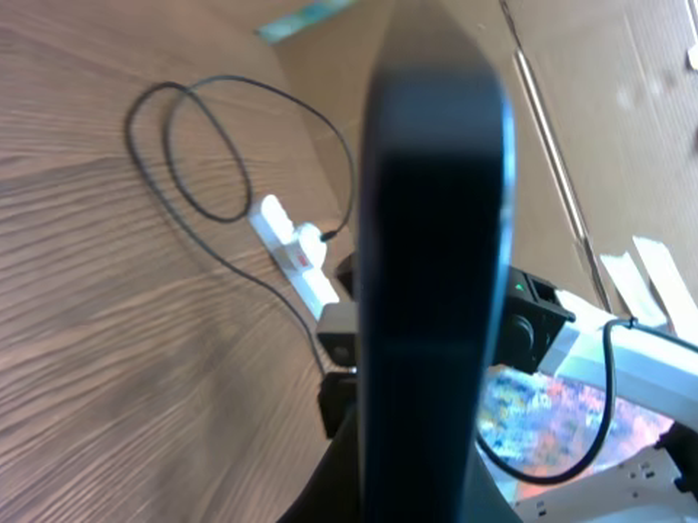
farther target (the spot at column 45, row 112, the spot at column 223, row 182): The spot at column 223, row 182.
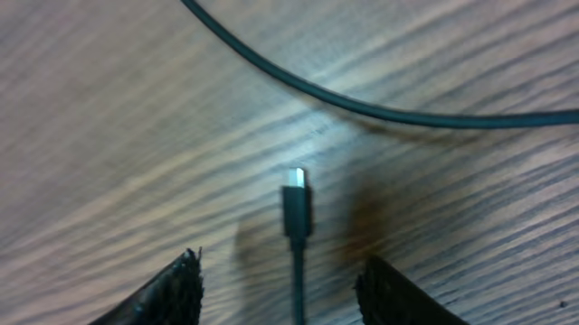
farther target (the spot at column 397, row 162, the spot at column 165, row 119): The spot at column 165, row 119.
